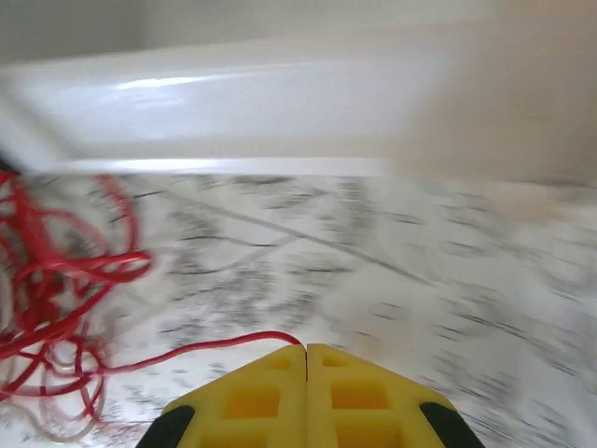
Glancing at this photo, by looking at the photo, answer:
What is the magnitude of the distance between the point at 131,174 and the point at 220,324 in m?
0.057

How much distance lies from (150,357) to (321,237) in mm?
78

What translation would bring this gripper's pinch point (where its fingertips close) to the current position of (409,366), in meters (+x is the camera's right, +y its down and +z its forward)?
(0.029, 0.004, 0.008)

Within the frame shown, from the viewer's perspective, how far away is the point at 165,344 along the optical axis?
12.6 cm

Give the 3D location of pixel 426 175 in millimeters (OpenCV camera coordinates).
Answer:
(32, -12, 93)

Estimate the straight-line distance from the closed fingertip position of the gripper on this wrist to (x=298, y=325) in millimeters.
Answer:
18

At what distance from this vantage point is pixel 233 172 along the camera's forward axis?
10.7cm

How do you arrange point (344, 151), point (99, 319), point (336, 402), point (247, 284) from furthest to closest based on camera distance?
point (99, 319) > point (247, 284) > point (344, 151) > point (336, 402)

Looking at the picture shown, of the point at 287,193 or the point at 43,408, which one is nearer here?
the point at 287,193

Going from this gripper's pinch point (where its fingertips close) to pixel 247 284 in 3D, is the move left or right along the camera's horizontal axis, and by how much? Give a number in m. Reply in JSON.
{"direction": "left", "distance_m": 0.018}

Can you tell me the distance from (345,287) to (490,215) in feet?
0.139

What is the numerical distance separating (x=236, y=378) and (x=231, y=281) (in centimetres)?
4.4

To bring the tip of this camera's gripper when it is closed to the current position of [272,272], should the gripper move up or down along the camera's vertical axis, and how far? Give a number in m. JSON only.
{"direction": "up", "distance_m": 0.021}

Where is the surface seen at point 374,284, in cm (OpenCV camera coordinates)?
(2.0, 1.7, 10.1)

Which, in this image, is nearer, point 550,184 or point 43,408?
point 550,184

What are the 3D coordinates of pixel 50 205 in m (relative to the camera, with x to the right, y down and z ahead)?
(-0.092, -0.007, 0.132)

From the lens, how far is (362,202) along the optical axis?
0.324 ft

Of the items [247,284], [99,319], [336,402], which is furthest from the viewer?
[99,319]

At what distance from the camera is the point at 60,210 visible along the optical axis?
13.1cm

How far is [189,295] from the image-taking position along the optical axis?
12.0 centimetres

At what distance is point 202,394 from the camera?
2.67 inches

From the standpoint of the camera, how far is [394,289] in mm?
100

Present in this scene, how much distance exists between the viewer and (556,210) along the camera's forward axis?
0.085 metres

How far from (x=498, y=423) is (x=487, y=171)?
0.221 feet

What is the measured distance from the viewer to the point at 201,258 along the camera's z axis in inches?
4.58

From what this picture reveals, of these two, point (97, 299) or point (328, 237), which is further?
point (97, 299)

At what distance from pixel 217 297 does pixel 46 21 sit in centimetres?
10.4
